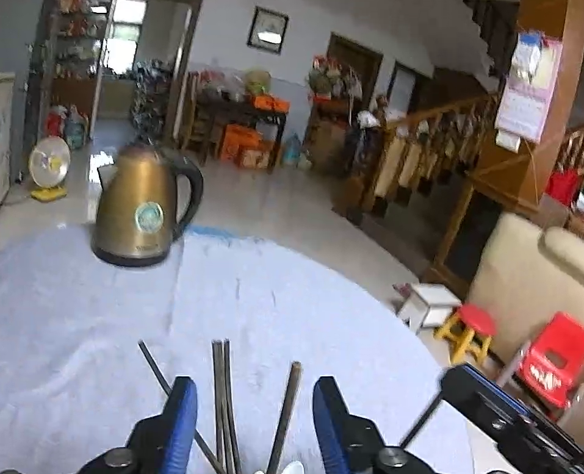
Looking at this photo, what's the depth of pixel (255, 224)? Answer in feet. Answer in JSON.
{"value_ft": 8.9}

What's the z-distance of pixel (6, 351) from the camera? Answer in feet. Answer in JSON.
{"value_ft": 1.2}

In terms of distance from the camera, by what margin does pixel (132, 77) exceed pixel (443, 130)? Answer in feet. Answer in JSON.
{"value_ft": 2.0}

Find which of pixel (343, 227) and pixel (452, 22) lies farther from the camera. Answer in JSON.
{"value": "pixel (452, 22)"}

